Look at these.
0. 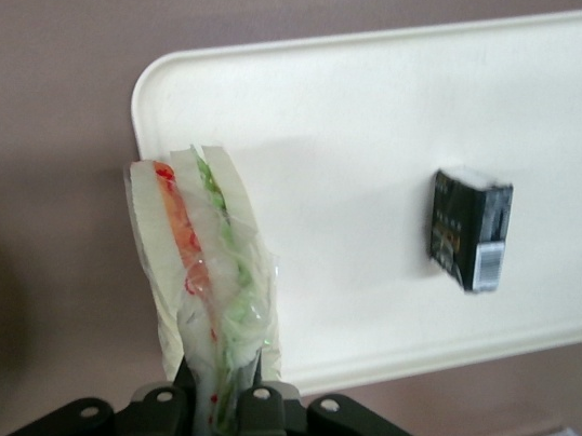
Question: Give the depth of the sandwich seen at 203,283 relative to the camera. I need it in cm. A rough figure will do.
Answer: Around 14 cm.

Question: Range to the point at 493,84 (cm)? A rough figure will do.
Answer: Around 29 cm.

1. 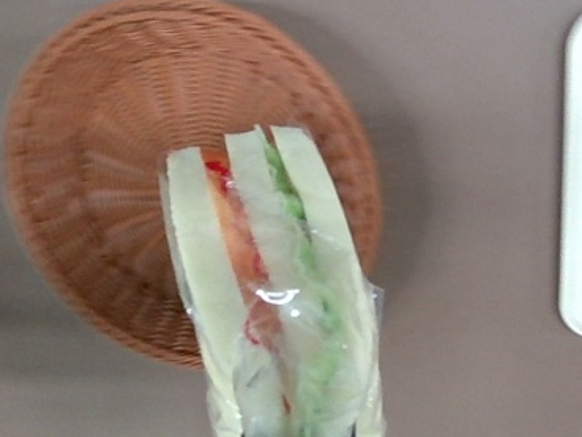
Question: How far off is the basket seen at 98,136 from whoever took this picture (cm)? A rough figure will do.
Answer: Around 52 cm.

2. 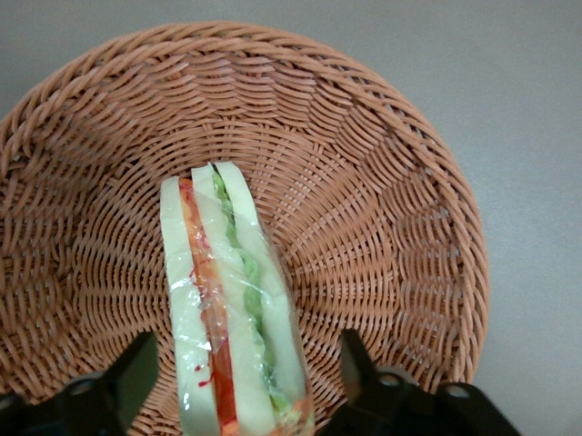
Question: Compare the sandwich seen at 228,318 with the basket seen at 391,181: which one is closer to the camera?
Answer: The sandwich.

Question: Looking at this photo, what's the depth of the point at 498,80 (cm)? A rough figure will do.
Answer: Around 22 cm.

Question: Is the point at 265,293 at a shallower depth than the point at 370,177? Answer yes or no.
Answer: Yes.

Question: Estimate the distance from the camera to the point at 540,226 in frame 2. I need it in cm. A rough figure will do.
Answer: Around 24 cm.

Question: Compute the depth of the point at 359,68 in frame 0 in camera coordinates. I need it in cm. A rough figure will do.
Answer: Around 27 cm.

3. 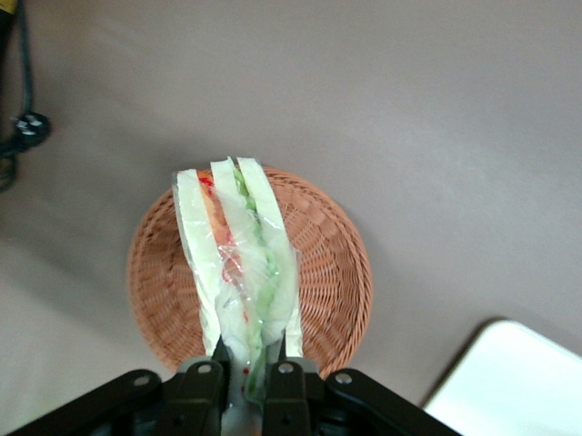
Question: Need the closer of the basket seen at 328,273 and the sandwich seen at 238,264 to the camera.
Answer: The sandwich.

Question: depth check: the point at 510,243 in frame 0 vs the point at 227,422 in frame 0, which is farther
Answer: The point at 510,243 in frame 0.

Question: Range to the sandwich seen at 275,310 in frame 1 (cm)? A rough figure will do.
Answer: Around 14 cm.

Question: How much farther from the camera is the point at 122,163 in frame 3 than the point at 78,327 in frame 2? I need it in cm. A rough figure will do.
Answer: 22 cm.

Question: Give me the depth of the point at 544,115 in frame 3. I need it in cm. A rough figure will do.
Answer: Around 40 cm.

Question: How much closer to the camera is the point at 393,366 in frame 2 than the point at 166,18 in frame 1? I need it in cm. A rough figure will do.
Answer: 20 cm.

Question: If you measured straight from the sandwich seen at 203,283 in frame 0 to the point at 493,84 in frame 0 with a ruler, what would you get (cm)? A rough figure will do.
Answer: Around 25 cm.

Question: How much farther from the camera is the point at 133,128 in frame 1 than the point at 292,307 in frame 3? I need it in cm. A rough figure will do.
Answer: 37 cm.

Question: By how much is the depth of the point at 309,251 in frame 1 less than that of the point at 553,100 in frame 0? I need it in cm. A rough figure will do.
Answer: 15 cm.

